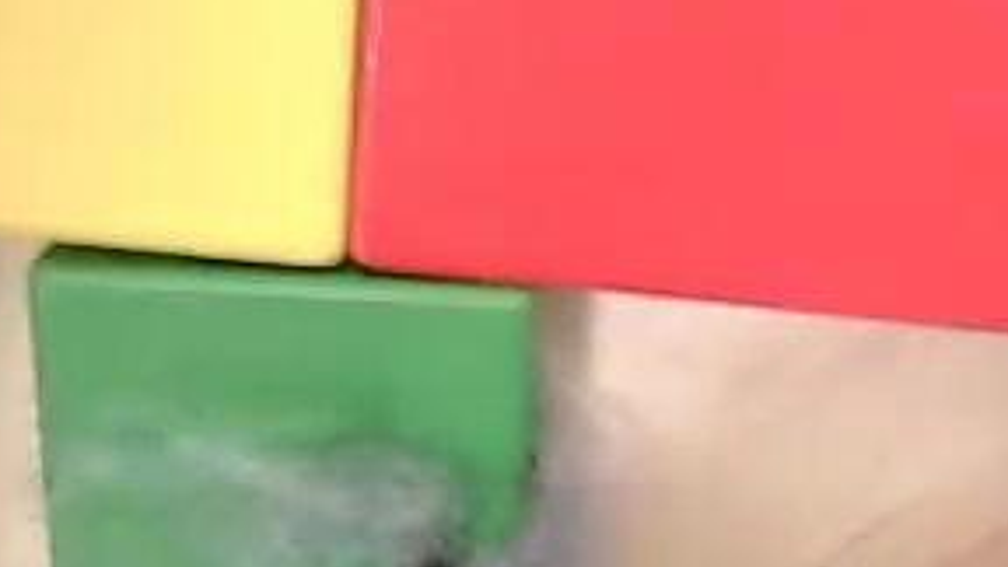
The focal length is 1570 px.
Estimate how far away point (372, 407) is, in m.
0.116
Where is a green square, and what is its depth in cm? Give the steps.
Position in the image: (267, 439)
Edge pixels: (47, 474), (526, 474)
Apparent span = 526 − 47 = 479 px
Real span ≈ 3.5 cm
Depth = focal length × real span / apparent span = 1570 × 3.5 / 479 = 11.5 cm
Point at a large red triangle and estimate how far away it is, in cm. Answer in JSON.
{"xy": [719, 29], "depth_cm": 10.7}
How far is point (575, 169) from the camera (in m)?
0.110
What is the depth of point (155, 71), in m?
0.106
